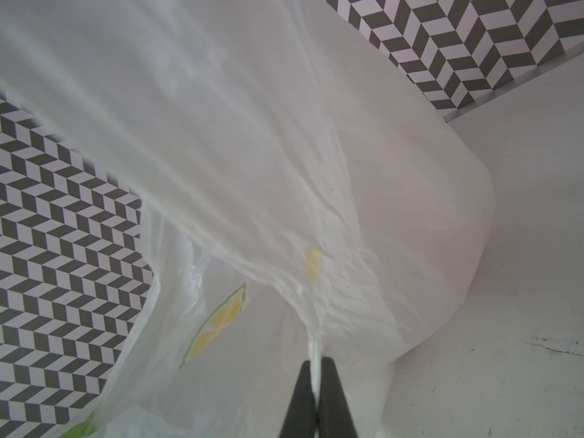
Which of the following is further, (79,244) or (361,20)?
(79,244)

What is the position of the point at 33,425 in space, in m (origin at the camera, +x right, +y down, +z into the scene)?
(-0.493, 0.367, 0.472)

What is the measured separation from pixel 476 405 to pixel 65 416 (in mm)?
708

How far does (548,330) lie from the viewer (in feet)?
0.598

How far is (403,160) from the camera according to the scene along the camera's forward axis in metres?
0.127

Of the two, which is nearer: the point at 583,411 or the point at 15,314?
the point at 583,411

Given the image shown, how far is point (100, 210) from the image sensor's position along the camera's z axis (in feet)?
1.710

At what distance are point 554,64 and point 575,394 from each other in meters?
0.313

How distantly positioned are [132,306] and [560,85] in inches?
30.10

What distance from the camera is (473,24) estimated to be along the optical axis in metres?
0.292

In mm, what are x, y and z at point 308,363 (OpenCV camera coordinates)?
(6, 44, 80)

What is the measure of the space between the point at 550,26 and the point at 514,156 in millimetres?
151

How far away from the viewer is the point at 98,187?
0.522m

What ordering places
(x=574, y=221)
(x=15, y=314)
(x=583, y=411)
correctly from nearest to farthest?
(x=583, y=411), (x=574, y=221), (x=15, y=314)

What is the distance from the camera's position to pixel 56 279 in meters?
0.495

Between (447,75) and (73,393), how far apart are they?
2.814ft

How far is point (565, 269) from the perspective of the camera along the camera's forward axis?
187mm

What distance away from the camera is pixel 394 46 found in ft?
1.118

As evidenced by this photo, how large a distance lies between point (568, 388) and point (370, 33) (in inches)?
15.70

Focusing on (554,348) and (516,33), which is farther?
(516,33)

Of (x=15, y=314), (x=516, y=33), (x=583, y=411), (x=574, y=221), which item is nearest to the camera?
(x=583, y=411)

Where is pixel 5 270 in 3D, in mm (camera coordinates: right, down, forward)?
(-532, 89, 464)

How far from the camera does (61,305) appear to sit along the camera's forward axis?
0.498 m
